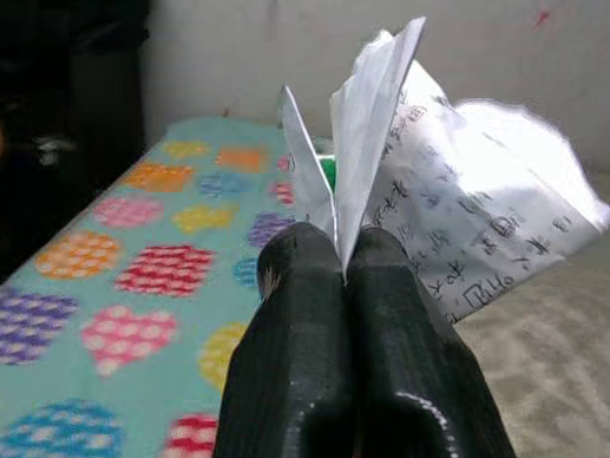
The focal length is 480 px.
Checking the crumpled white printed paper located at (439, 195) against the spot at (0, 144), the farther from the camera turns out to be the spot at (0, 144).
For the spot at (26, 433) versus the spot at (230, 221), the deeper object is the spot at (230, 221).
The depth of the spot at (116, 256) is 0.780 metres.
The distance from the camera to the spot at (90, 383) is 0.560 metres.
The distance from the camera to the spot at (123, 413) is 0.530 metres.
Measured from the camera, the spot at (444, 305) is 0.113 metres away.
